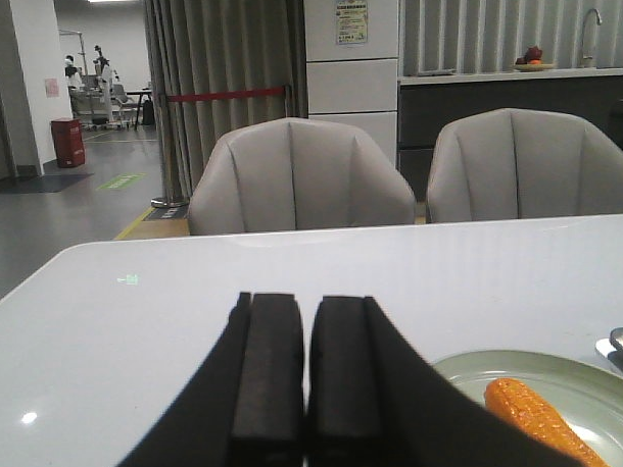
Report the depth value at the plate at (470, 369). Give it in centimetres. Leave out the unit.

44.0

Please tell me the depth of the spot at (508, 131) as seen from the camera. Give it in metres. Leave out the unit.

1.197

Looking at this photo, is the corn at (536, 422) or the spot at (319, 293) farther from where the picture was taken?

spot at (319, 293)

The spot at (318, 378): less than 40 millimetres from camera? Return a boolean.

false

